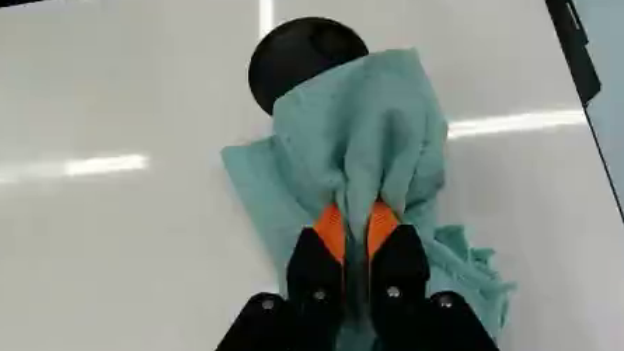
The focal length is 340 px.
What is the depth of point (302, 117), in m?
0.17
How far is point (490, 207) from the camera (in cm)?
21.8
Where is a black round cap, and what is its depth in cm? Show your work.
Pixel: (303, 59)
Opposite edges: (249, 85), (346, 25)
Span in pixels = sqrt((346 - 249)**2 + (85 - 25)**2) = 114 px
True span ~ 8.6 cm
Depth = focal length * true span / span in pixels = 340 * 8.6 / 114 = 25.6 cm
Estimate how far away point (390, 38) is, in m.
0.25
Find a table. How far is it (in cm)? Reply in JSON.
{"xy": [76, 271], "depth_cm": 21.0}
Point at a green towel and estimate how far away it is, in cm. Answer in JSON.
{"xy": [362, 125], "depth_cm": 15.7}
